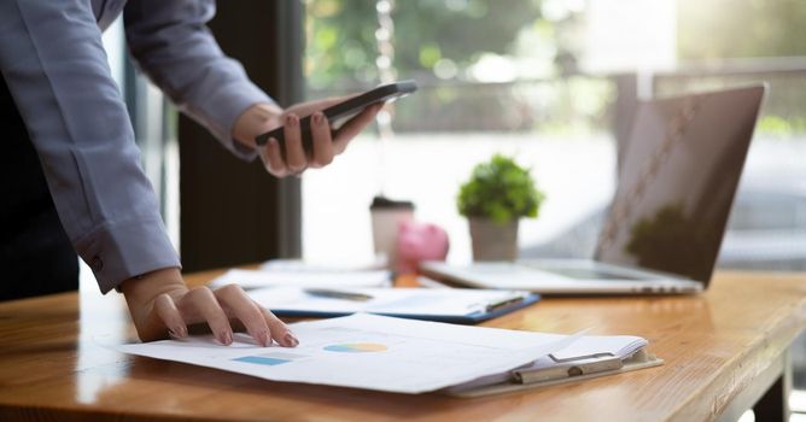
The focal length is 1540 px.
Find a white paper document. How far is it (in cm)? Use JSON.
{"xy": [368, 353], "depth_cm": 96.8}
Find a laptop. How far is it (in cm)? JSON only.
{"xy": [649, 205], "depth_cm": 152.0}
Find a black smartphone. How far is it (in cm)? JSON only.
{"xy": [343, 112], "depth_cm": 125.0}
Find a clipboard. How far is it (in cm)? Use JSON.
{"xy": [396, 304], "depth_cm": 121.4}
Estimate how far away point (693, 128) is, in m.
1.490
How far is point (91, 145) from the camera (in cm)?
106.1
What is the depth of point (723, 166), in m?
1.410
